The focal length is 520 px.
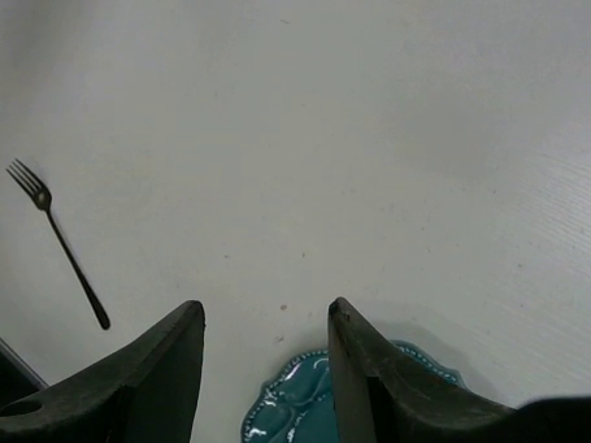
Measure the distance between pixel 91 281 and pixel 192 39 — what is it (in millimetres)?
256

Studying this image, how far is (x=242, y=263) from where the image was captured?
44.5 centimetres

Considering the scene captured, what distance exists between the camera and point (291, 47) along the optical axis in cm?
45.0

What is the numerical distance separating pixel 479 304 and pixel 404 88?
0.17m

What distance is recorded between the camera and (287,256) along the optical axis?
0.43 metres

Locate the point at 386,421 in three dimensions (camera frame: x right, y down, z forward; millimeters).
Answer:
(11, 24, 62)

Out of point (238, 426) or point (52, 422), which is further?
point (238, 426)

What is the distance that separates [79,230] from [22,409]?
1.586ft

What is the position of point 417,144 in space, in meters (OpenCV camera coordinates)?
(0.093, -0.059, 0.399)

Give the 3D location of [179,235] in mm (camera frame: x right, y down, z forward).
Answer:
(-107, 13, 472)

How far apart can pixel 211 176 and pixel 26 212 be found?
231 mm

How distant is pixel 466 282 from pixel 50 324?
0.41 metres

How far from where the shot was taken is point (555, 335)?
34.9 centimetres

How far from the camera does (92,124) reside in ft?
1.74

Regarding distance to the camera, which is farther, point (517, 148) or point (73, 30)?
point (73, 30)

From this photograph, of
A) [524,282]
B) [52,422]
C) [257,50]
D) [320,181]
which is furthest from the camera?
[257,50]

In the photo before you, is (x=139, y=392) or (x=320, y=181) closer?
(x=139, y=392)

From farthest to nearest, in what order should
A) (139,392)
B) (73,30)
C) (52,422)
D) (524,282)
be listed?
(73,30)
(524,282)
(139,392)
(52,422)

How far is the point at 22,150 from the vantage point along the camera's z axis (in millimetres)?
562

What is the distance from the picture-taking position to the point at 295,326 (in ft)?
1.38

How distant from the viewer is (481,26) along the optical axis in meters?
0.39

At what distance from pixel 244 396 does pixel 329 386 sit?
83mm

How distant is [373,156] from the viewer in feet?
1.35
